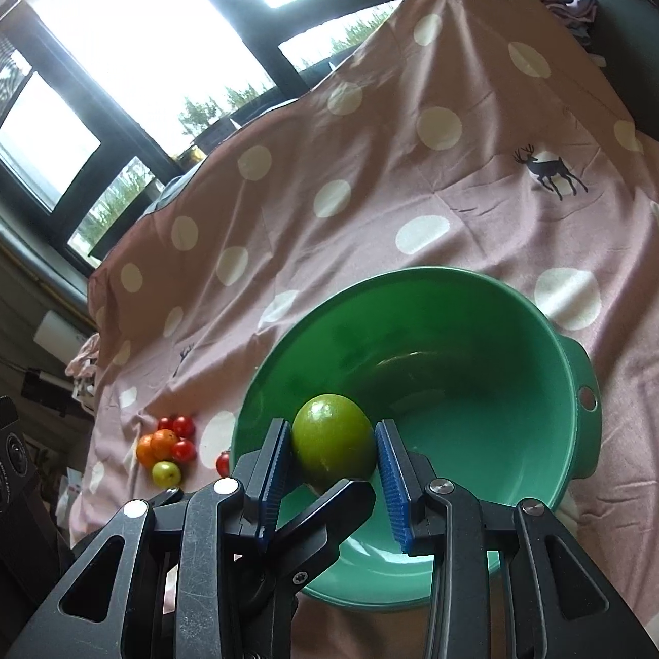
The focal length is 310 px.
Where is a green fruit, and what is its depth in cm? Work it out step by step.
Location: (333, 435)
Edges: (294, 451), (372, 429)
Apparent span = √((372 − 294)² + (451 − 429)²) = 81 px
True span ≈ 3.0 cm
Distance from the camera = focal length × true span ÷ apparent span = 310 × 3.0 ÷ 81 = 11.5 cm
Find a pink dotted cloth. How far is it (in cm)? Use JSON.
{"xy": [395, 166], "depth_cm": 38.8}
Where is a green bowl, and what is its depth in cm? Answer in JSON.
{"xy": [448, 353], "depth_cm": 22.4}
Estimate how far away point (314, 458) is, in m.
0.10
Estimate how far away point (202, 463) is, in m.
0.32
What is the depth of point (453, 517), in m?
0.06
